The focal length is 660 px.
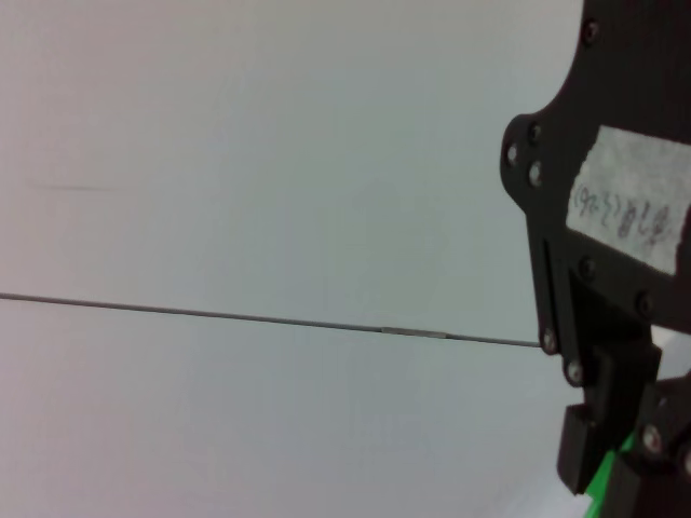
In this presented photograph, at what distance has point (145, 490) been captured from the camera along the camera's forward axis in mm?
394

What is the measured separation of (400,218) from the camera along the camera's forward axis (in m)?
0.43

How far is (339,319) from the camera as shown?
42.4cm

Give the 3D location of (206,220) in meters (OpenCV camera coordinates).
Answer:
(-0.085, -0.027, 0.425)

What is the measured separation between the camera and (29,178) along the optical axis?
422 millimetres

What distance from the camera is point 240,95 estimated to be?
439 millimetres

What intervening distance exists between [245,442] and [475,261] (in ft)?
0.61

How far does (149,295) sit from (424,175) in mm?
195

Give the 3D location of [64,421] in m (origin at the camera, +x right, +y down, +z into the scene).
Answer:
(-0.165, 0.096, 0.400)

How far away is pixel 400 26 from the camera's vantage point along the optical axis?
0.46m

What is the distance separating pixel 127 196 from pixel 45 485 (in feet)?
0.59

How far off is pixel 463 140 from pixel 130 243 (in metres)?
0.23

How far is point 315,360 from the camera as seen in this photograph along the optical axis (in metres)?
0.42

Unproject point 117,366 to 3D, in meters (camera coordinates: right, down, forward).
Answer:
(-0.137, 0.065, 0.410)

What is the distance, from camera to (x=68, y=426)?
40.0cm

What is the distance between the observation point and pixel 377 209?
0.43 metres

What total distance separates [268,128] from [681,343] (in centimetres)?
29.2

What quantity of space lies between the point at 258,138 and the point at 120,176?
0.301ft
